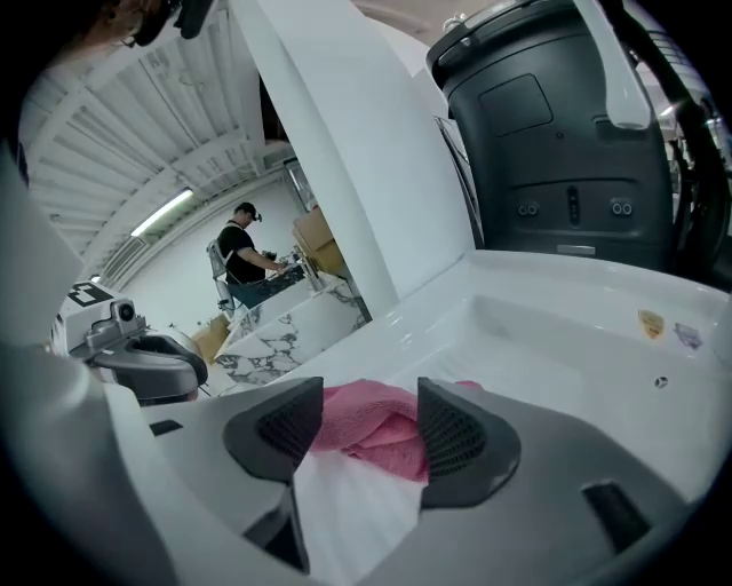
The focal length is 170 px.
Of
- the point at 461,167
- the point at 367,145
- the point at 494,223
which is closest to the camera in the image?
the point at 367,145

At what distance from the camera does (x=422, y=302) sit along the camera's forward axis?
268 mm

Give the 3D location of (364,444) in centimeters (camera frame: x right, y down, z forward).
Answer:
(-0.3, 12.0, 11.3)

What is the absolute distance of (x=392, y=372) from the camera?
0.224 meters

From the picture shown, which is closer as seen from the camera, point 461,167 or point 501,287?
point 501,287

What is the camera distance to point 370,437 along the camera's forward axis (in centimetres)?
11.5

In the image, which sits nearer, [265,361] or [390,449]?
[390,449]

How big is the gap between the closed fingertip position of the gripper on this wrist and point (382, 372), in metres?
0.127

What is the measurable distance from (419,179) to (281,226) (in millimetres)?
3320

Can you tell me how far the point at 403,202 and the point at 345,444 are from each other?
0.311 meters

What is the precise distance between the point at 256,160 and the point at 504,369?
3461 mm

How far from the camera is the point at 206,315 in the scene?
8.738 ft

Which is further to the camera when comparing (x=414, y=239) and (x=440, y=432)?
(x=414, y=239)

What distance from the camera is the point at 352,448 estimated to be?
0.376 ft

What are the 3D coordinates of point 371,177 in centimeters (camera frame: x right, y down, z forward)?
(0.5, -17.0, 22.5)

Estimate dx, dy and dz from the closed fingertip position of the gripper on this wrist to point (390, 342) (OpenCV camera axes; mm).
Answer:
(38, 12, 122)

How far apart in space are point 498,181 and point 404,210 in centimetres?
33.4

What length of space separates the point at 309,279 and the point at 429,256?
512 mm

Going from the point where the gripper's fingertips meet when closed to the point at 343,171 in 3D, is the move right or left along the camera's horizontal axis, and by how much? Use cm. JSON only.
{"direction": "left", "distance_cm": 2.7}

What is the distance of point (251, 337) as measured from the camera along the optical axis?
1.365 feet

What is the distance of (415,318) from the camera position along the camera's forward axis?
0.249 metres

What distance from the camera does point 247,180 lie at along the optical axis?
252.3 centimetres

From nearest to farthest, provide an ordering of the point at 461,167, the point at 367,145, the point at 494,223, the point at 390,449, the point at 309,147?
the point at 390,449 < the point at 367,145 < the point at 309,147 < the point at 494,223 < the point at 461,167

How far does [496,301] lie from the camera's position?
0.209 m

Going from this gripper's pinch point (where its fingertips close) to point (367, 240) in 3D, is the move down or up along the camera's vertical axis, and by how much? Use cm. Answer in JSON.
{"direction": "up", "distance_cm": 14.0}

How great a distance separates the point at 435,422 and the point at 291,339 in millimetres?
478

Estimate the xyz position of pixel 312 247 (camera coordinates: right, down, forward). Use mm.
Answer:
(-403, -346, 1221)
